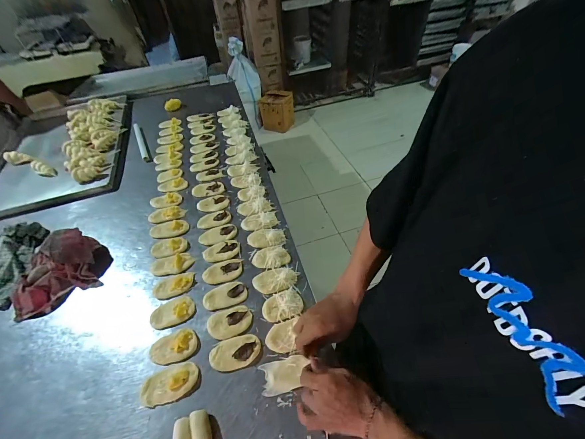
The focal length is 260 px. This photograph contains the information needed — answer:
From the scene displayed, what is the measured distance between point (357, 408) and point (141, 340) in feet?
1.443

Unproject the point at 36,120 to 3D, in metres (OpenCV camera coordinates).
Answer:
(-1.206, -0.468, 1.225)

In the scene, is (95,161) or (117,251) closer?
(117,251)

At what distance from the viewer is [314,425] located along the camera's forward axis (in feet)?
1.278

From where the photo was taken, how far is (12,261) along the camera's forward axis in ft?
2.158

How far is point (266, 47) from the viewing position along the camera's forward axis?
2285 millimetres

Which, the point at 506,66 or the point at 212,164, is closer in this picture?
the point at 506,66

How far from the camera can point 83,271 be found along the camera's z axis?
0.631 m

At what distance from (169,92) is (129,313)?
1200mm

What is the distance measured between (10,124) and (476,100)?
177.3cm

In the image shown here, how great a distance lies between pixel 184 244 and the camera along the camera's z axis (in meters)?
0.687

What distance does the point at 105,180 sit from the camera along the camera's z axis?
860 millimetres

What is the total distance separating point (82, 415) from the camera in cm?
46.4

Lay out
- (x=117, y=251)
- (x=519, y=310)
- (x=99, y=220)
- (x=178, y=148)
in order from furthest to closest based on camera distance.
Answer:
(x=178, y=148) > (x=99, y=220) > (x=117, y=251) > (x=519, y=310)

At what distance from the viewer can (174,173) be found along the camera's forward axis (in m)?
0.892

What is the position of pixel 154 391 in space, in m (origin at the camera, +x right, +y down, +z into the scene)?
(-0.253, 0.313, 0.475)

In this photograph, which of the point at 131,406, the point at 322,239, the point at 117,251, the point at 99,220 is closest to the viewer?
the point at 131,406

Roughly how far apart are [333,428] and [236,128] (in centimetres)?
98.9

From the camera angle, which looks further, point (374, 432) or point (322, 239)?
point (322, 239)

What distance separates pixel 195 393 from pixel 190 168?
681 mm

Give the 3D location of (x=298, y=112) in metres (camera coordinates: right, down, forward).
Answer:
(0.061, -1.126, 2.748)

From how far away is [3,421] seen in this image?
0.465 metres

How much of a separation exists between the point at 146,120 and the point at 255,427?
49.26 inches
